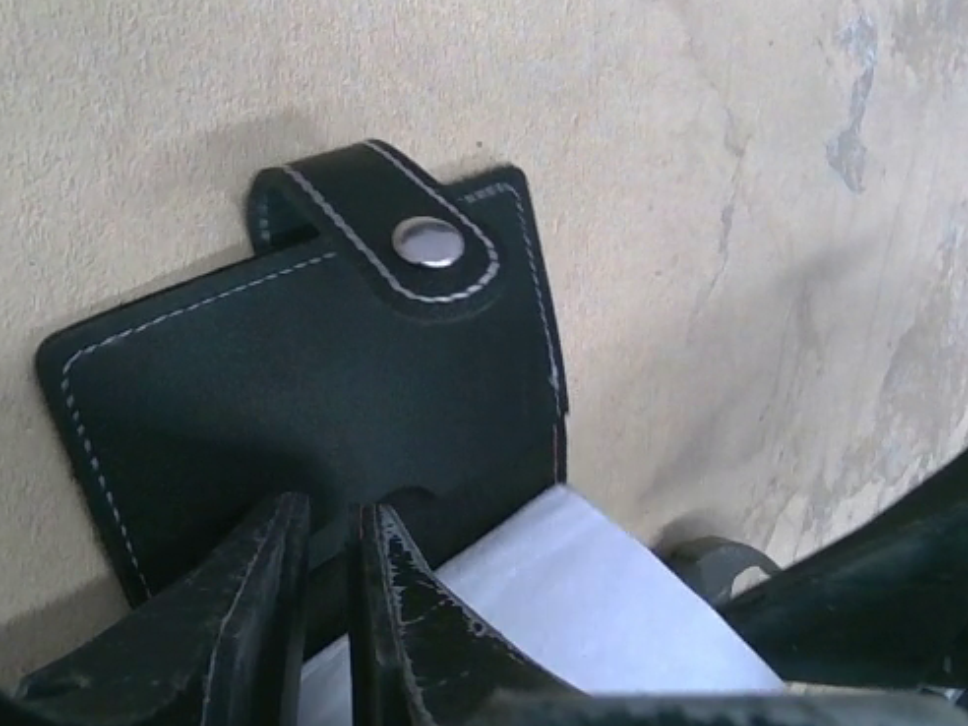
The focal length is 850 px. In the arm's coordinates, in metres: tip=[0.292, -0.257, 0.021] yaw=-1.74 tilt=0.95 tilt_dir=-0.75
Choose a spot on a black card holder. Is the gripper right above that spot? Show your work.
Black card holder: pixel (337, 374)
Spot straight below the gripper: (289, 507)
Offset right in the picture ≈ 0.006 m
Offset up in the picture ≈ 0.025 m
Picture right, in the arm's axes = (cos(yaw), sin(yaw)) = (cos(-1.74), sin(-1.74)) = (-0.168, -0.986)
Picture up, in the arm's axes = (-sin(yaw), cos(yaw)) = (0.986, -0.168)
Move = offset right * picture right + offset up * picture up = 0.006 * (-0.168, -0.986) + 0.025 * (0.986, -0.168) = (0.024, -0.010) m
New position = tip + move = (0.292, -0.257) + (0.024, -0.010) = (0.316, -0.267) m
Distance to move = sqrt(0.024^2 + (-0.010)^2) = 0.026 m
Lined up (within 0.02 m)? 0.026 >= 0.02, so no
